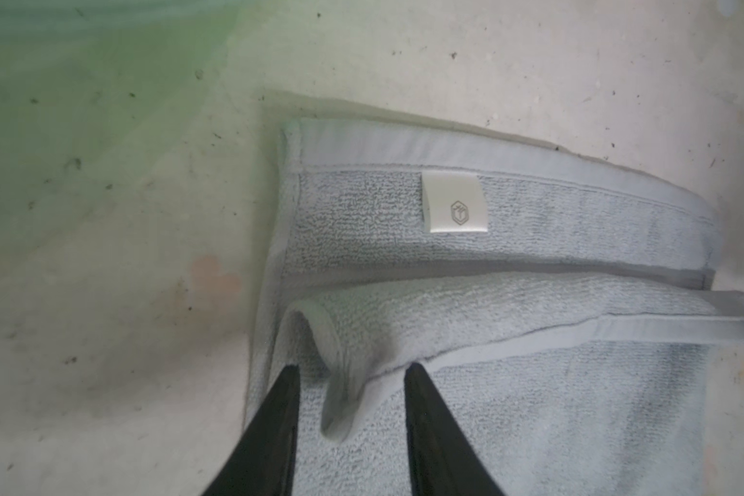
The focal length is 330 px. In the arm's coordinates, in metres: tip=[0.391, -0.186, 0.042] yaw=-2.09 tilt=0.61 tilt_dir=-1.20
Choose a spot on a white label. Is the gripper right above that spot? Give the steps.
White label: pixel (454, 209)
Where the gripper would land: (342, 377)
Offset right in the picture ≈ 0.057 m
Offset up in the picture ≈ 0.048 m
Picture right, in the arm's axes = (cos(yaw), sin(yaw)) = (cos(-2.09), sin(-2.09)) = (-0.496, -0.868)
Picture up, in the arm's axes = (-sin(yaw), cos(yaw)) = (0.868, -0.496)
Move = offset right × picture right + offset up × picture up = 0.057 × (-0.496, -0.868) + 0.048 × (0.868, -0.496) = (0.013, -0.073) m
Goal = tip + move = (0.391, -0.186) + (0.013, -0.073) = (0.404, -0.259) m
Length of the move = √(0.013² + (-0.073)²) = 0.074 m
Lined up (within 0.02 m)? 0.074 ≥ 0.02, so no
